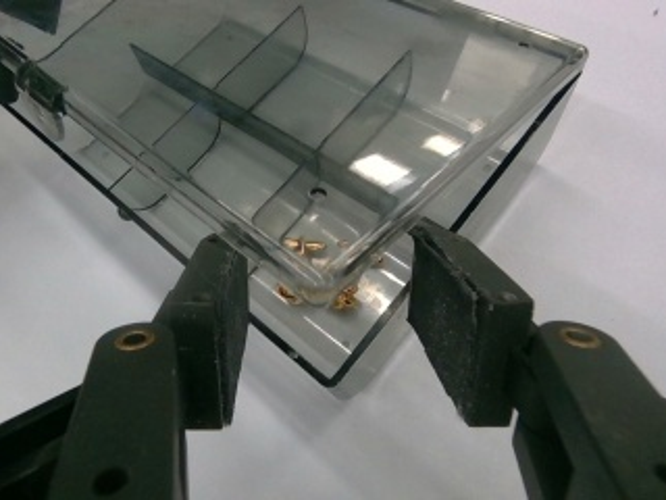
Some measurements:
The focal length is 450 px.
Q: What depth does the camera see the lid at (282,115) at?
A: 20.8 cm
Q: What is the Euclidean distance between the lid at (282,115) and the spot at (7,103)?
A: 10.8 cm
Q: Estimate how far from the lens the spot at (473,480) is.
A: 13.6 cm
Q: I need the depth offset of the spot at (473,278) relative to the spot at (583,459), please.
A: 2.3 cm
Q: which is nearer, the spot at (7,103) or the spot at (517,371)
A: the spot at (517,371)
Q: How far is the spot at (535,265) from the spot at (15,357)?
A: 20.4 cm
